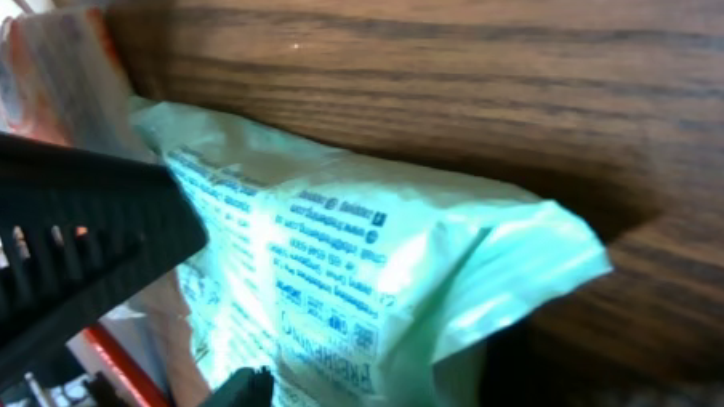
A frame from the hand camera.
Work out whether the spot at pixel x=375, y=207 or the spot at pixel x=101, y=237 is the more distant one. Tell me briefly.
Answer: I think the spot at pixel x=101, y=237.
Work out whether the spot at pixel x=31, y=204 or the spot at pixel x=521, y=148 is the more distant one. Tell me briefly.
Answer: I think the spot at pixel x=31, y=204.
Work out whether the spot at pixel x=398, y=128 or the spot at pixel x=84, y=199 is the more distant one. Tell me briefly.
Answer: I think the spot at pixel x=84, y=199.
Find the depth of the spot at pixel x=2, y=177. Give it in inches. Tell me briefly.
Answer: About 3.8 in from the camera.
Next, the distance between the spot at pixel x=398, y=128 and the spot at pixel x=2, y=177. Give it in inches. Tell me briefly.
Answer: I'd say 2.9 in.
